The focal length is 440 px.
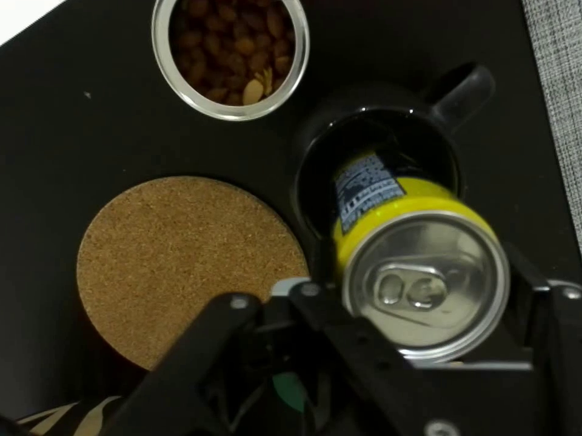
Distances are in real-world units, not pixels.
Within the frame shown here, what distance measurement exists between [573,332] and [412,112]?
14.4cm

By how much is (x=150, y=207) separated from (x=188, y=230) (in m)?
0.03

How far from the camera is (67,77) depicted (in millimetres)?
322

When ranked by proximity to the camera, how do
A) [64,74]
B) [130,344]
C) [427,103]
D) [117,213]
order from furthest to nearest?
[130,344] → [117,213] → [64,74] → [427,103]

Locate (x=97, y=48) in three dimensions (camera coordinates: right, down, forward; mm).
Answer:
(-130, -115, 314)

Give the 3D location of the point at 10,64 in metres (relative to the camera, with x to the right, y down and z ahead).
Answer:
(-0.190, -0.105, 0.322)

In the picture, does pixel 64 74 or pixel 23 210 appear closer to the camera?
pixel 64 74

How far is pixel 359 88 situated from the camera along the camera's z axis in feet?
0.80

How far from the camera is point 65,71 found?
1.053ft

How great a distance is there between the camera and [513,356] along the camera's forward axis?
0.38 m

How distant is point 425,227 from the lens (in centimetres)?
13.9

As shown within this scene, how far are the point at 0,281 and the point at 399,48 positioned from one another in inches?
14.16

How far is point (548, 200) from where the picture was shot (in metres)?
0.33

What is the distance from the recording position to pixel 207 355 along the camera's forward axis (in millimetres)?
96

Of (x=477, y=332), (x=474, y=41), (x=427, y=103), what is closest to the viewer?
(x=477, y=332)

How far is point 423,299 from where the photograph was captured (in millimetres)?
142

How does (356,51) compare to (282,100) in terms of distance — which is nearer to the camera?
(282,100)

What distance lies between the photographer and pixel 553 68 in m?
0.30

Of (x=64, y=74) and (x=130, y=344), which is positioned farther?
(x=130, y=344)

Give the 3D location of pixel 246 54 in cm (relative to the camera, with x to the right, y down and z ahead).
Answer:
(-2.6, -9.8, 27.1)

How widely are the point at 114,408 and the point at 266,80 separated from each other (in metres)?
0.28

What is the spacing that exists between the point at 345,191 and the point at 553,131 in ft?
0.72

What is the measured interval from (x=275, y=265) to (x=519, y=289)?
9.42 inches
